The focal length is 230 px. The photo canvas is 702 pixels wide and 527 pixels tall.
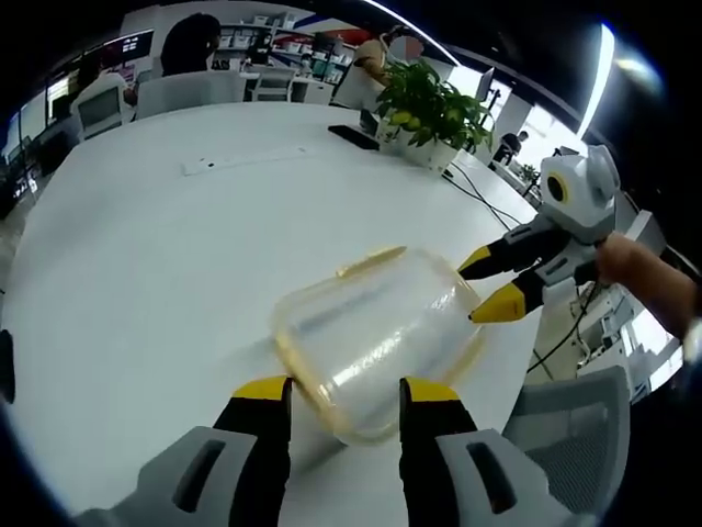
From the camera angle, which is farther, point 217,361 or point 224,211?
point 224,211

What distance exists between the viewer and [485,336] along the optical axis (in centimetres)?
27.3

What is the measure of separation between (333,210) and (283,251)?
0.120 meters

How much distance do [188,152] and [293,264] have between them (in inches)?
14.40

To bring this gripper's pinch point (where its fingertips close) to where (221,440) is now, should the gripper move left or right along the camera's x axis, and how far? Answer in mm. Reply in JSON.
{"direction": "left", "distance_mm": 35}

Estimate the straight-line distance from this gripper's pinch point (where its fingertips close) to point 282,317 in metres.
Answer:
0.084

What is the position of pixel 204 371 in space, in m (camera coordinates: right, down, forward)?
(-0.116, 0.081, 0.149)

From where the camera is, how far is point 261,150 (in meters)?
0.410

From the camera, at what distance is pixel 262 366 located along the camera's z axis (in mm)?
171

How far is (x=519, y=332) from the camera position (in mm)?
305

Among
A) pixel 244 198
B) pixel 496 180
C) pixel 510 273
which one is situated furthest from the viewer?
pixel 496 180

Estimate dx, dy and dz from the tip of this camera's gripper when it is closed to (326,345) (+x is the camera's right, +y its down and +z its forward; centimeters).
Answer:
(-1.4, 0.8, 5.4)

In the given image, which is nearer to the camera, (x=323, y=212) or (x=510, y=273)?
(x=323, y=212)

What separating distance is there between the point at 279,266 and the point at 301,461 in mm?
191

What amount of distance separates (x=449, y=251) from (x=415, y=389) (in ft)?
1.073

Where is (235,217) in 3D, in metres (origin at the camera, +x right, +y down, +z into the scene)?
(-0.143, -0.069, 0.267)

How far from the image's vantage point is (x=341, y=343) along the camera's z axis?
181 mm

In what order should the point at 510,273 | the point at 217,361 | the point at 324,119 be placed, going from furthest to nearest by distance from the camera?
the point at 324,119
the point at 510,273
the point at 217,361

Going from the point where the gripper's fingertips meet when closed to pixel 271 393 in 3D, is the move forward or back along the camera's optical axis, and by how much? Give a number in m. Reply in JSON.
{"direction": "back", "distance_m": 0.037}

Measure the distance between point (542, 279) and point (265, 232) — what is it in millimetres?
292

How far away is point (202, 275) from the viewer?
0.667ft

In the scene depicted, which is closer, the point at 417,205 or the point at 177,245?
the point at 177,245

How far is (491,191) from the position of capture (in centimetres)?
85.1

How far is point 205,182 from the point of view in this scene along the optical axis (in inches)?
11.62

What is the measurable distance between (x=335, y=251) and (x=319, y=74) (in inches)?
174.26

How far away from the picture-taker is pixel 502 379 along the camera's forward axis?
23.4 centimetres

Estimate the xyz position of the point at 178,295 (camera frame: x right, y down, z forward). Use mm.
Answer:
(-163, 23, 179)
